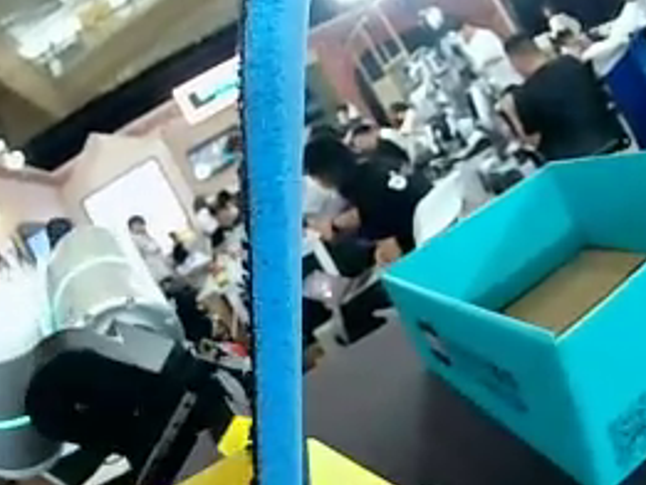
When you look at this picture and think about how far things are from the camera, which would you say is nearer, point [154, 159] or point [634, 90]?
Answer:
point [634, 90]
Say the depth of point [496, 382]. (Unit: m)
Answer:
0.41
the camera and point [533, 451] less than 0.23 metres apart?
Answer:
no
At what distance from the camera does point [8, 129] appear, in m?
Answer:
6.26
